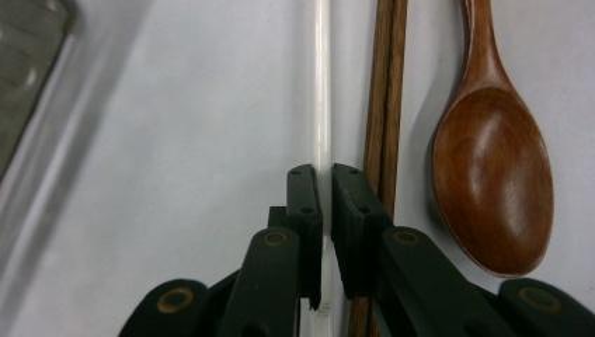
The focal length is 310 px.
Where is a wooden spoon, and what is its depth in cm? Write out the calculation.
Location: (496, 190)
Edges: (432, 149), (538, 129)
Span in pixels = √((538 − 432)² + (149 − 129)²) = 108 px
True span ≈ 3.8 cm
Distance = focal length × true span / span in pixels = 310 × 3.8 / 108 = 10.9 cm
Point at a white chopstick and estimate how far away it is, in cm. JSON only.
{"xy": [320, 106], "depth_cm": 11.6}
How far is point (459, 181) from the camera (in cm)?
11.3
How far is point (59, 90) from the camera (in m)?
0.118
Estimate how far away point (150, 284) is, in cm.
12.1
